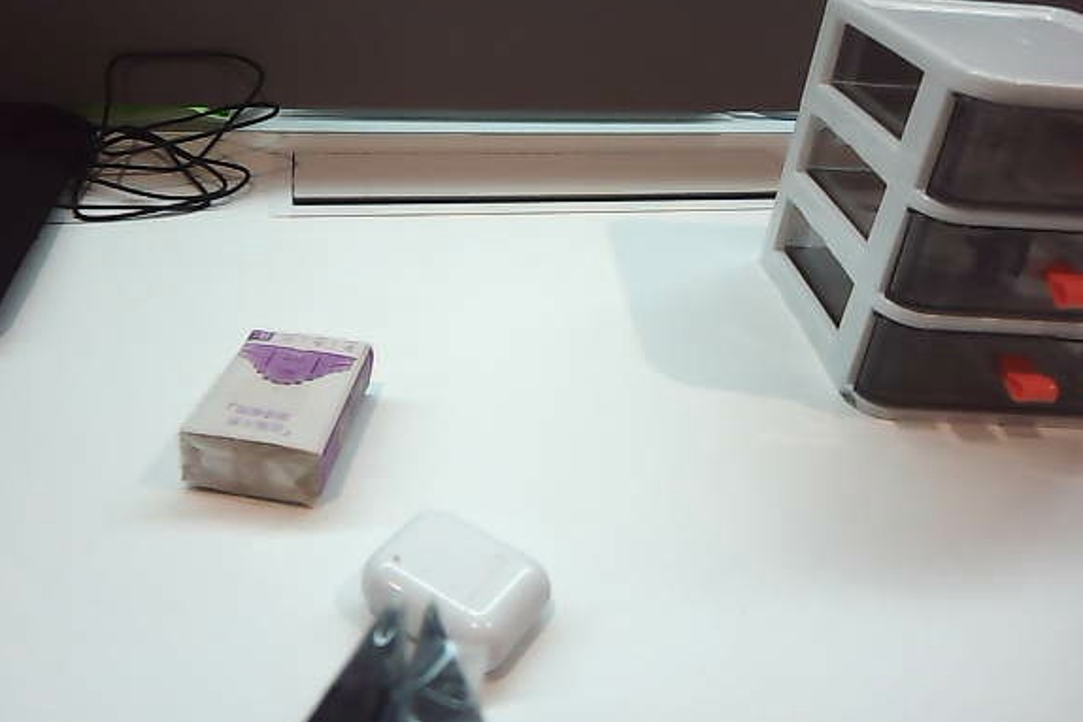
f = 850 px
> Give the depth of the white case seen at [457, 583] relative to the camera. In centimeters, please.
27.1 cm
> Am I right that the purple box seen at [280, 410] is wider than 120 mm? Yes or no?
No
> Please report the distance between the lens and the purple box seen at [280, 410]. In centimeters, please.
33.0 cm
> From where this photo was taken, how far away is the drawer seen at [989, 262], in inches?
14.3 in
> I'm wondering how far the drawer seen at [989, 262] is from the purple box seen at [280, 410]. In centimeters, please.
29.9 cm
